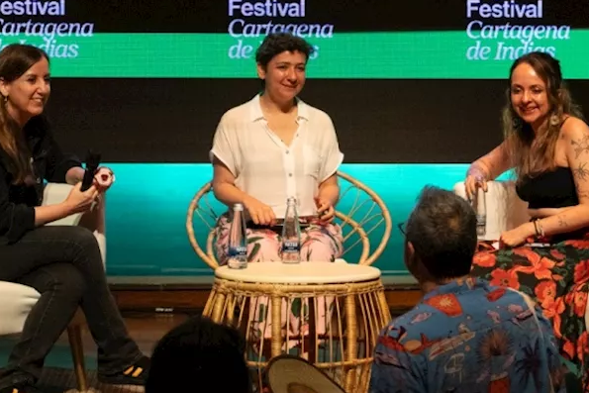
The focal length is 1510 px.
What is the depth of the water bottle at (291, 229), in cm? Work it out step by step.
Edges: (290, 197), (290, 263)
True span ≈ 22.4 cm
Span in pixels = 263 − 197 = 66 px
Distance from the camera = focal length × true span / span in pixels = 1510 × 22.4 / 66 = 512.5 cm
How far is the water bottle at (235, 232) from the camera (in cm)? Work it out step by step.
Edges: (239, 203), (237, 269)
True span ≈ 22.4 cm
Span in pixels = √((239 − 237)² + (269 − 203)²) = 66 px
Distance from the camera = focal length × true span / span in pixels = 1510 × 22.4 / 66 = 512.5 cm
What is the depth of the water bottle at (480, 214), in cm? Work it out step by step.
Edges: (480, 187), (480, 241)
True span ≈ 19.6 cm
Span in pixels = 241 − 187 = 54 px
Distance from the camera = focal length × true span / span in pixels = 1510 × 19.6 / 54 = 548.1 cm
